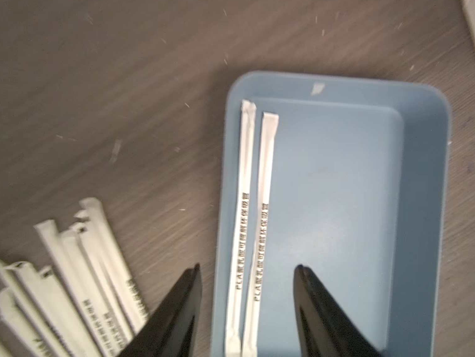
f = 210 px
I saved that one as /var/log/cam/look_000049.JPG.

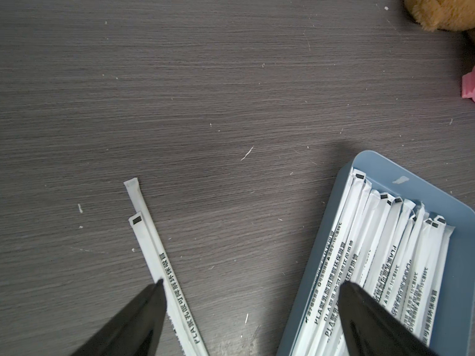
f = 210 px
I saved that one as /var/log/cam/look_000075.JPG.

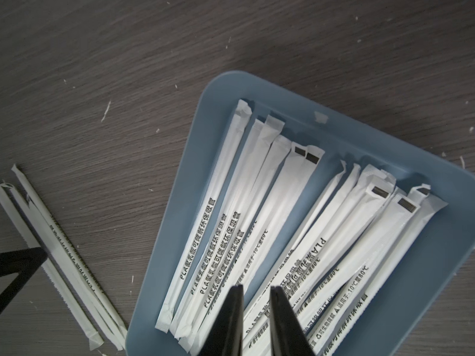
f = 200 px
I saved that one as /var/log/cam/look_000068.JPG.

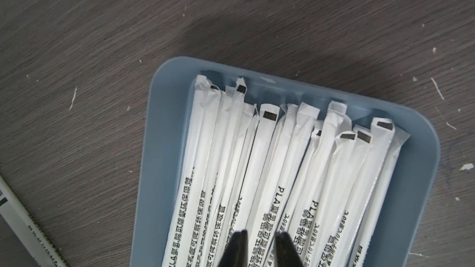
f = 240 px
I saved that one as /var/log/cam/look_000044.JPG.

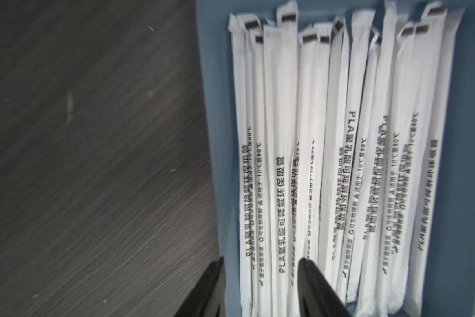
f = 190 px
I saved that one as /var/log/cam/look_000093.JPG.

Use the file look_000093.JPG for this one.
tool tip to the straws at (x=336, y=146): 10.3 centimeters.
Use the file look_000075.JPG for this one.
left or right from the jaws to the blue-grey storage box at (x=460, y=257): Right.
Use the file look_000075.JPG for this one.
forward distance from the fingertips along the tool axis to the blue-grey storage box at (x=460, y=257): 12.6 centimeters.
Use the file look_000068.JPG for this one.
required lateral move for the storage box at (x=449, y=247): Right.
